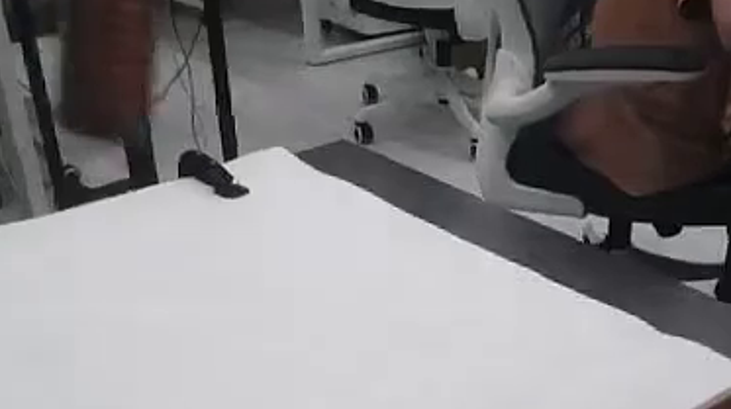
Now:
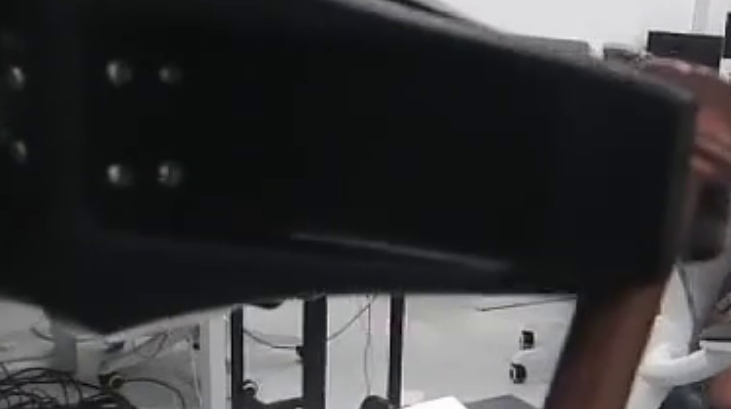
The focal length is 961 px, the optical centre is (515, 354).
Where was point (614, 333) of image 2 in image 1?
moved
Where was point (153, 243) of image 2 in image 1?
out of view
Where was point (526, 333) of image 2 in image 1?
[368, 87]
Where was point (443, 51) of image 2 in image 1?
moved
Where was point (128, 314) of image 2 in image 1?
moved
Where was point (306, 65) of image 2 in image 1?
out of view
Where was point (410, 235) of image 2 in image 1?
moved
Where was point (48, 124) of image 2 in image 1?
out of view
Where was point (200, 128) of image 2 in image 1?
out of view
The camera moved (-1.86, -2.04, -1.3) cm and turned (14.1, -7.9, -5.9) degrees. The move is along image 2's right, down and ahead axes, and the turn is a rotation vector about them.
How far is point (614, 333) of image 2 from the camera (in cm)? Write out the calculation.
Match in image 1: it moved, so can't triangulate
Estimated depth ≈ 10.0 cm
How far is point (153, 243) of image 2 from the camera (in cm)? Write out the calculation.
Match in image 1: out of view, so can't triangulate
Estimated depth ≈ 10.8 cm
